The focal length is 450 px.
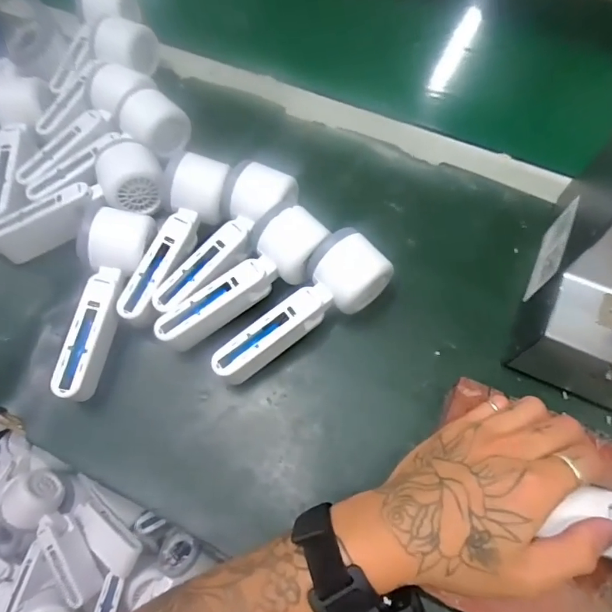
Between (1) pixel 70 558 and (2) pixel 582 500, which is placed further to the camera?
(1) pixel 70 558

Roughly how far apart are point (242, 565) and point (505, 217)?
357mm

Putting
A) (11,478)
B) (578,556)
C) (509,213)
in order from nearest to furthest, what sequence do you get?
(578,556) → (509,213) → (11,478)

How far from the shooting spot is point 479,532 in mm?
246

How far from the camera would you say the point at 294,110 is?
48.5 centimetres

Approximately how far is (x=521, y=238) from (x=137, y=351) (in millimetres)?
365

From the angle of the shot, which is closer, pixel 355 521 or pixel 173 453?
pixel 355 521

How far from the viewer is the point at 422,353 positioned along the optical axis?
0.392m

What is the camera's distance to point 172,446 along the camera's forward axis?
367 mm

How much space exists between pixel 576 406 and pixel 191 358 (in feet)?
1.044

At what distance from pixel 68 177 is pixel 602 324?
45.2 cm

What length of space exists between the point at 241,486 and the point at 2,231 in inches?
11.80

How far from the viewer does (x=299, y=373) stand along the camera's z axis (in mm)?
379

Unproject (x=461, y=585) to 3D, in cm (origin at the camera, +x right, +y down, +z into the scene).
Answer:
(8.6, 15.5, 25.1)

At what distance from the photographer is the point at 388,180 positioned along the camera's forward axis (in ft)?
1.499

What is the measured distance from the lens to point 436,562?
25.3 centimetres

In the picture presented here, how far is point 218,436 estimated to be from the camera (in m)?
0.367

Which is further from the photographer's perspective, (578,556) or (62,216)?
(62,216)

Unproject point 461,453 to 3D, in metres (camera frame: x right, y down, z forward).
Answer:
(0.095, 0.090, 0.278)

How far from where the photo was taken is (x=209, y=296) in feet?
1.236

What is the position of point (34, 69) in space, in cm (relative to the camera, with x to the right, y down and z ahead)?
(-28.1, -24.5, 46.8)

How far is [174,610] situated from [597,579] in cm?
26.0

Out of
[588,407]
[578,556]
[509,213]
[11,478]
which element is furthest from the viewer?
[11,478]
